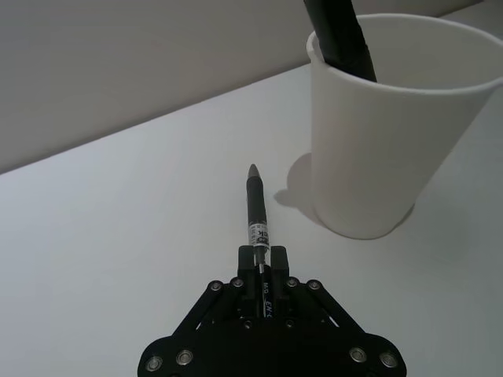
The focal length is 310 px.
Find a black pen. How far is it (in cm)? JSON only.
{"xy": [257, 219], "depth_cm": 18.7}
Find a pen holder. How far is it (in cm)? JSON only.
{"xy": [385, 133], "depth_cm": 13.2}
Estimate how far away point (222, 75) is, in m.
0.332
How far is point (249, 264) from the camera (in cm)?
16.3
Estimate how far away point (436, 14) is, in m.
0.478
